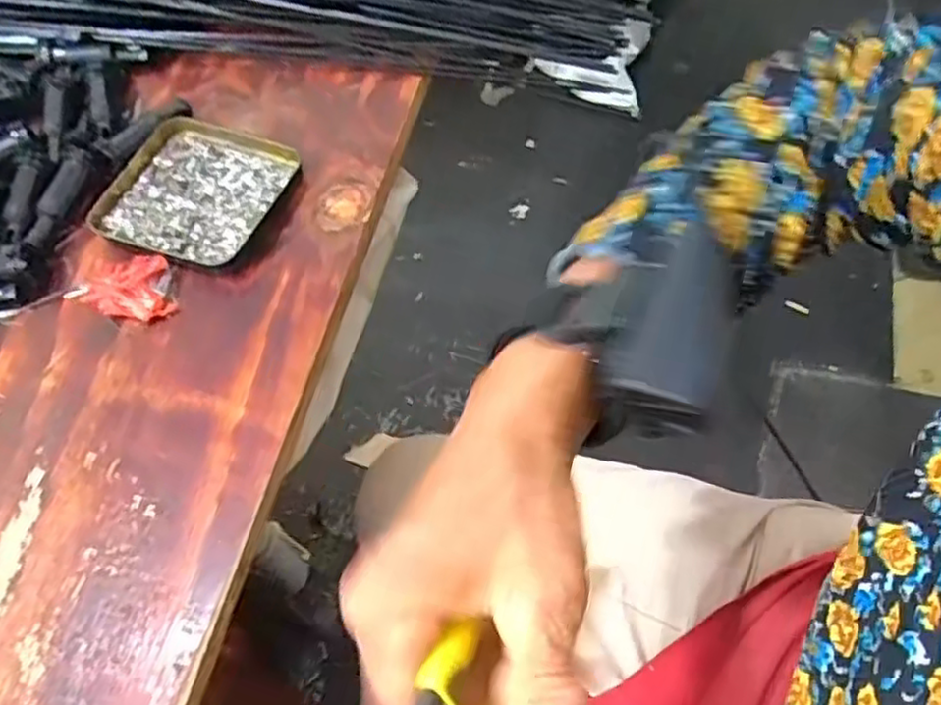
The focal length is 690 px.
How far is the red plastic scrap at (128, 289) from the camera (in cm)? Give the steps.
Endpoints: (77, 300), (175, 300)
Actual size ~ 5.5 cm
Apparent size = 175 - 77 = 98 px
Distance = focal length * actual size / apparent size = 690 * 5.5 / 98 = 38.7 cm
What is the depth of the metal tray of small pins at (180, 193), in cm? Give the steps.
Endpoints: (88, 223), (299, 159)
Actual size ~ 13.3 cm
Apparent size = sqrt((299 - 88)**2 + (223 - 159)**2) = 220 px
Distance = focal length * actual size / apparent size = 690 * 13.3 / 220 = 41.7 cm
